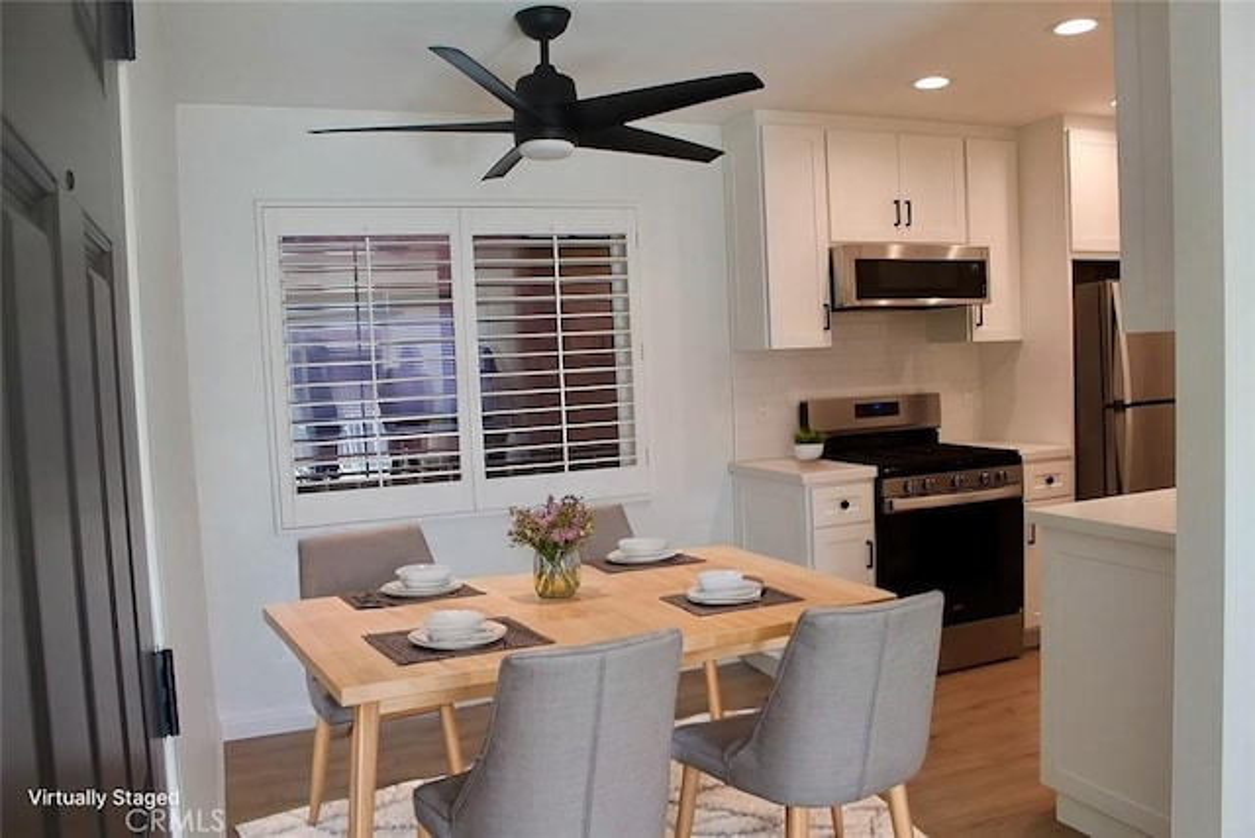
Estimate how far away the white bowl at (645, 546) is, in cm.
333.6
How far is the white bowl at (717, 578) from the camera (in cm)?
276.6
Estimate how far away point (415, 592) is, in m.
2.992
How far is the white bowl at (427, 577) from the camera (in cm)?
301.4
